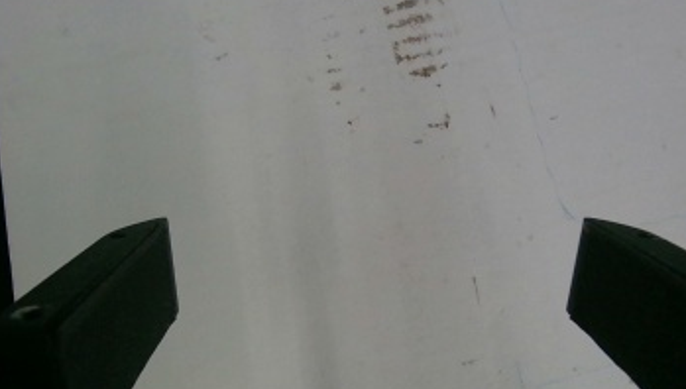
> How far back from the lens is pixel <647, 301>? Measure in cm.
7.7 cm
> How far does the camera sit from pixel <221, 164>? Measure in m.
0.234 m
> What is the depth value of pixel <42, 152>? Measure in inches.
8.8 in
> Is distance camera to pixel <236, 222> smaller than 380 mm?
Yes
